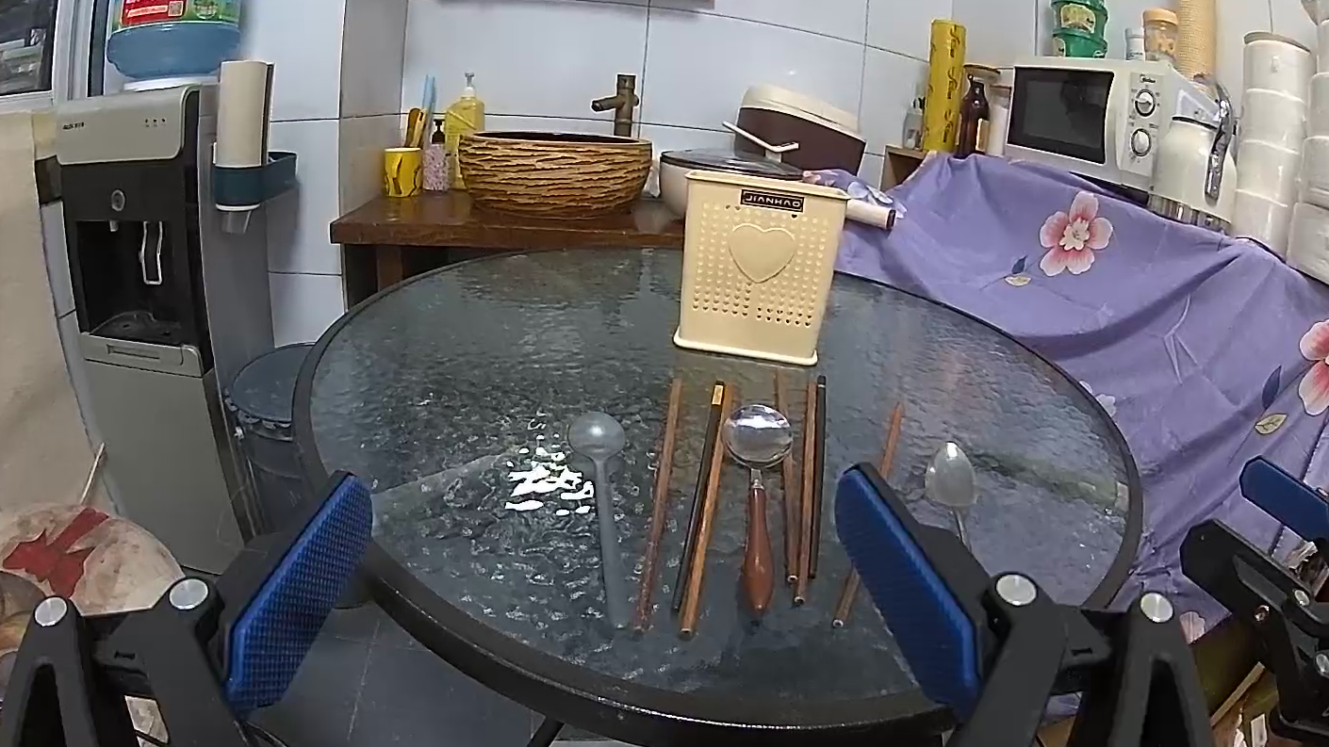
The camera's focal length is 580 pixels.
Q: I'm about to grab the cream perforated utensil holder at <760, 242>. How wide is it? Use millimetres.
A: 132 millimetres
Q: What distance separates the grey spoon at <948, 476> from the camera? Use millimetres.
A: 305 millimetres
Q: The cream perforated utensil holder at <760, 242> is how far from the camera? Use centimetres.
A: 47.8 centimetres
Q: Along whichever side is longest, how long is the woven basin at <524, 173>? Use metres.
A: 0.349 metres
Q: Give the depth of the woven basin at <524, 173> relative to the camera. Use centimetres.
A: 98.3 centimetres
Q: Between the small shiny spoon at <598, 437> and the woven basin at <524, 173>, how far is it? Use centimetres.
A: 71.2 centimetres
